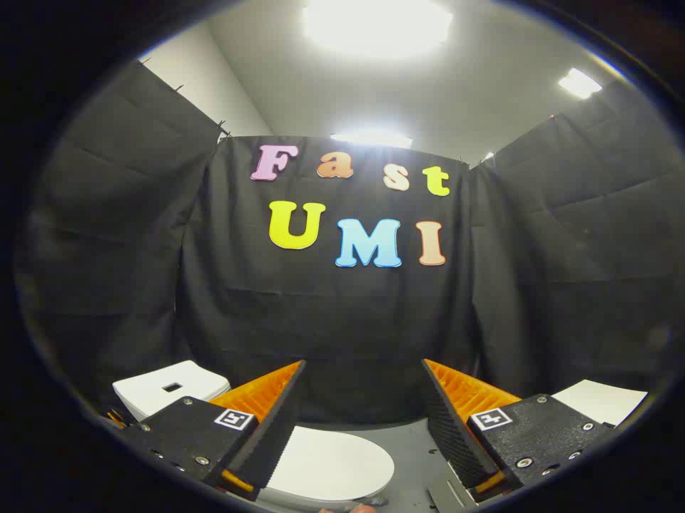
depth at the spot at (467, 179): 1.41 metres
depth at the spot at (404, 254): 1.25 metres
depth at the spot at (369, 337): 1.12 metres
